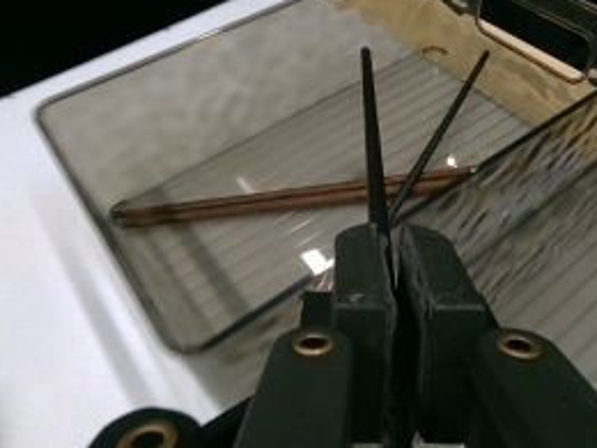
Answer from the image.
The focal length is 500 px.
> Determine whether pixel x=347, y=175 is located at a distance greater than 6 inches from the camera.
yes
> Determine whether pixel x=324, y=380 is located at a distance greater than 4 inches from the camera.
no
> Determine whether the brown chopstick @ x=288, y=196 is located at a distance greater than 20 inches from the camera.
no
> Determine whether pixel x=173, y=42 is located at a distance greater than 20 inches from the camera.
no
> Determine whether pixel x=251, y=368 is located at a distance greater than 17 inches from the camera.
no
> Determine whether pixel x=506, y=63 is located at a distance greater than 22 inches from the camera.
no
